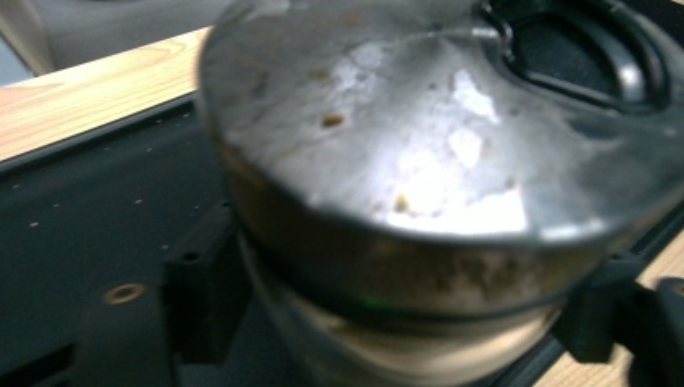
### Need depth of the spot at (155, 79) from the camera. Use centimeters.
20.7

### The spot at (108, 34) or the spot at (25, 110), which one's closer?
spot at (25, 110)

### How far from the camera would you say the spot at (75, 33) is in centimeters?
134.9

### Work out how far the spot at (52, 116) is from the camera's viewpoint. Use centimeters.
18.5

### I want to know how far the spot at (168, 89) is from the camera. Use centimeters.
20.2

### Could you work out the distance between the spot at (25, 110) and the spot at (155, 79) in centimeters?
6.7

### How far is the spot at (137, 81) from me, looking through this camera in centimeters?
20.5

